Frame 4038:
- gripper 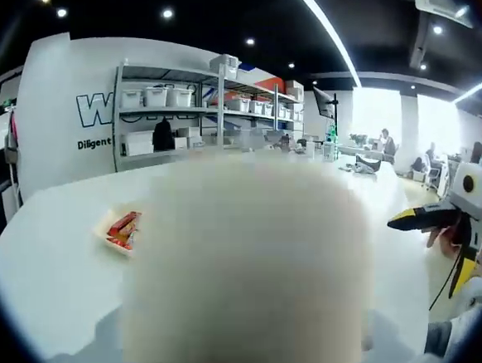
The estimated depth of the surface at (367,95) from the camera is 12 feet.
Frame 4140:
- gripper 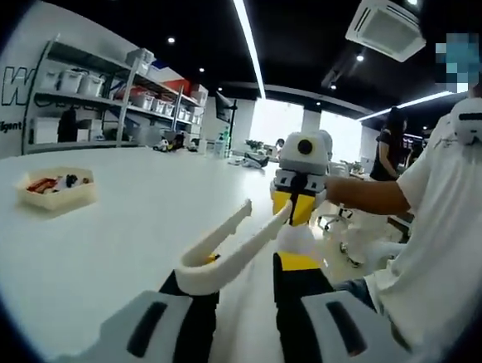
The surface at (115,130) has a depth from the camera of 7 feet.
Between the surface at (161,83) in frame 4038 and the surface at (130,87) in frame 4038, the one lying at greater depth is the surface at (161,83) in frame 4038.
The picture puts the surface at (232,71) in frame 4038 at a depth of 8 feet.
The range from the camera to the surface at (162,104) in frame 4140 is 9 feet.
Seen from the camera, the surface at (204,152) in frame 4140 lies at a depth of 5 feet.
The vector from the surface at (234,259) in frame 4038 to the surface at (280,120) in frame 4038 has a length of 13 feet.
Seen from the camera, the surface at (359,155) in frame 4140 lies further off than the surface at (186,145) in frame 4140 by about 10 feet.
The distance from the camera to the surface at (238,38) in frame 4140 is 8 feet.
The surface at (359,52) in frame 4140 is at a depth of 6 feet.
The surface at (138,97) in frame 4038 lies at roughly 5 feet from the camera.
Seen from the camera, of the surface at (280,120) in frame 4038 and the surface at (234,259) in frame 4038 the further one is the surface at (280,120) in frame 4038.
